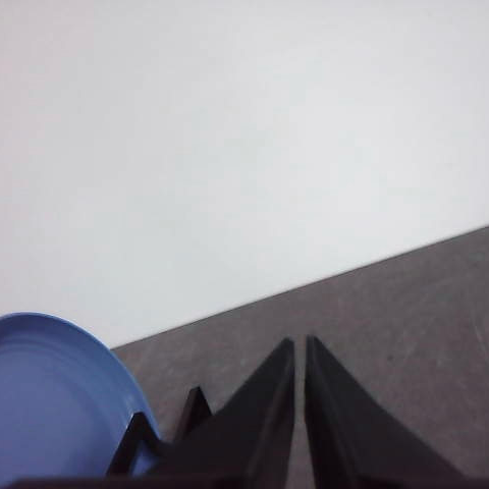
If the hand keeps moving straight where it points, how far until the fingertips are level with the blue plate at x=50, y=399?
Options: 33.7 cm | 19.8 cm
19.8 cm
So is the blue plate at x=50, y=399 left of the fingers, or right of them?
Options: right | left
left
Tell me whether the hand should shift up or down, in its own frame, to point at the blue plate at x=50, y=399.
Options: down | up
down
